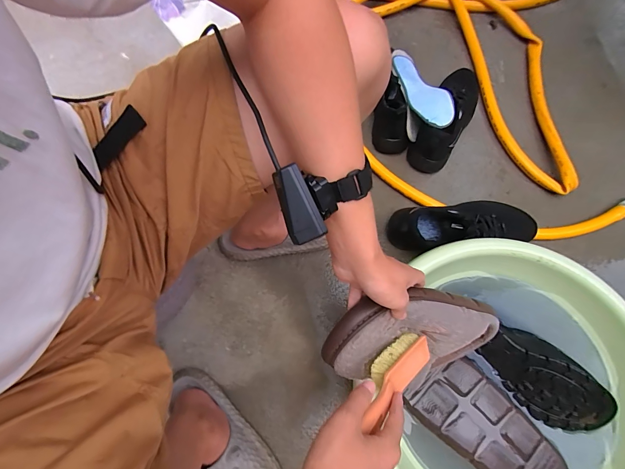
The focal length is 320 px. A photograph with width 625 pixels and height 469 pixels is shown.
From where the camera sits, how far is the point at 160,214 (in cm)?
38.1

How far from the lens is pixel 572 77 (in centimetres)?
86.5

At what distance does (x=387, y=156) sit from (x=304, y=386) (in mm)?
583

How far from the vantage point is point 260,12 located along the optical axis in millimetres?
232

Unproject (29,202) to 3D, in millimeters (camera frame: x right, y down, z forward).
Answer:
(-182, -21, 205)

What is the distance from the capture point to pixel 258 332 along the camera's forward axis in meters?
0.70

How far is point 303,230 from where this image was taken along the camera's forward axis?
284 mm

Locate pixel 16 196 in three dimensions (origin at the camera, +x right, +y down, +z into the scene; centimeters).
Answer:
(-18.5, -2.4, 19.9)

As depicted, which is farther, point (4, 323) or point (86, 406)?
point (86, 406)

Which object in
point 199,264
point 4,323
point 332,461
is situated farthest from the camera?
point 199,264

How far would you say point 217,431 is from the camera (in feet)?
1.80

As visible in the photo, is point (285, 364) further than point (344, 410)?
Yes

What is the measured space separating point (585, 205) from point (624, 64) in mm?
483

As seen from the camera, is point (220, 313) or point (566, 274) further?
point (220, 313)

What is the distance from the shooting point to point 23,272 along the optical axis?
0.22 meters

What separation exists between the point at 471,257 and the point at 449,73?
0.54m

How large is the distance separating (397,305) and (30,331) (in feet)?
1.04

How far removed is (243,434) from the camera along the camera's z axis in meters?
0.61

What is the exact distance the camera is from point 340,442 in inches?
10.38

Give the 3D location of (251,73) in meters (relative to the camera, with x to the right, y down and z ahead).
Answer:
(-0.056, -0.147, 0.291)

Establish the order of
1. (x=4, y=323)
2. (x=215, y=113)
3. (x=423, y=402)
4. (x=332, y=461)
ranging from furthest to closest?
(x=423, y=402) > (x=215, y=113) > (x=332, y=461) > (x=4, y=323)

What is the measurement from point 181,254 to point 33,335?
0.657ft

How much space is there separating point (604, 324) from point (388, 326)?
0.41 metres
